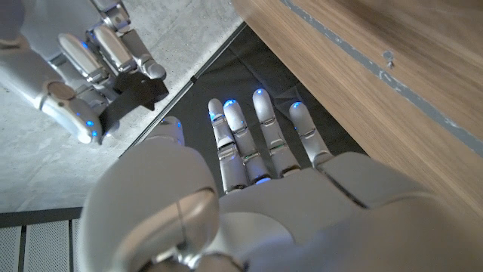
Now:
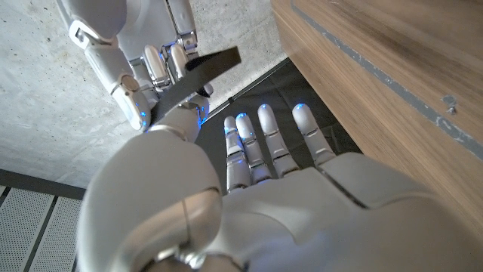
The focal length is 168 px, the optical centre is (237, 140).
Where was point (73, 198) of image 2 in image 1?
[46, 221]
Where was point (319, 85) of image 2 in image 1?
[278, 48]
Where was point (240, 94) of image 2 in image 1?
[202, 71]
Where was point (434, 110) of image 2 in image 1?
[377, 65]
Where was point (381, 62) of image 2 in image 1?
[329, 22]
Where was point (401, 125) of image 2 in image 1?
[353, 80]
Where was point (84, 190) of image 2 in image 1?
[57, 209]
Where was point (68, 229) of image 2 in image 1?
[51, 253]
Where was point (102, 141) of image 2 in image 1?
[58, 155]
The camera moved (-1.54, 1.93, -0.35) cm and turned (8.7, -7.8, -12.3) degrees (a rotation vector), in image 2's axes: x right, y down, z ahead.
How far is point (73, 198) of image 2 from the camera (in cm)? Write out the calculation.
In image 1: (46, 221)
Lens distortion: small, but non-square pixels can throw off triangulation
Depth by eye ≈ 108.0 cm
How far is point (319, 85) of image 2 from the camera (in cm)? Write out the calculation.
In image 1: (278, 48)
Lens distortion: small, but non-square pixels can throw off triangulation
Depth by eye ≈ 52.8 cm
